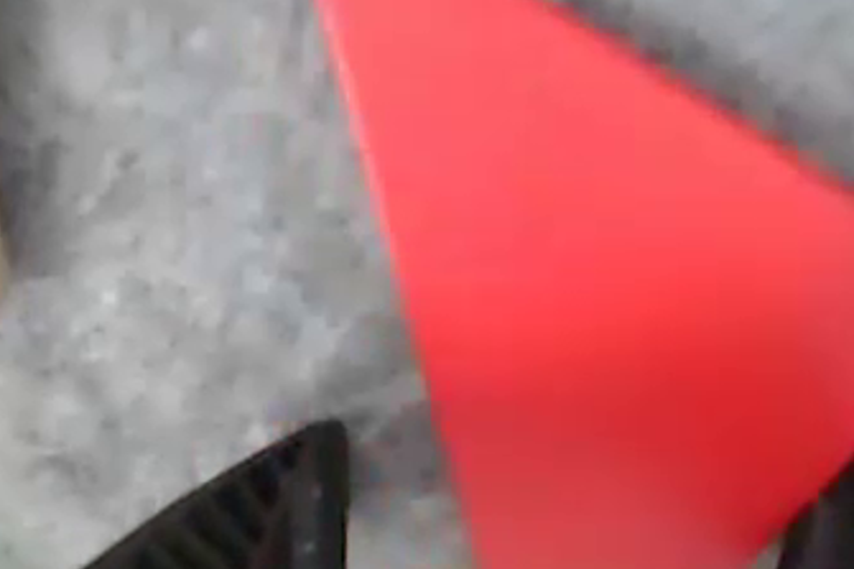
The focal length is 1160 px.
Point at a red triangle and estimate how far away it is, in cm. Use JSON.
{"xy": [671, 322], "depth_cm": 9.6}
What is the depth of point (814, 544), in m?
0.101
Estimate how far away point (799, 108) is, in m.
0.097
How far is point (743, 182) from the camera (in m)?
0.092
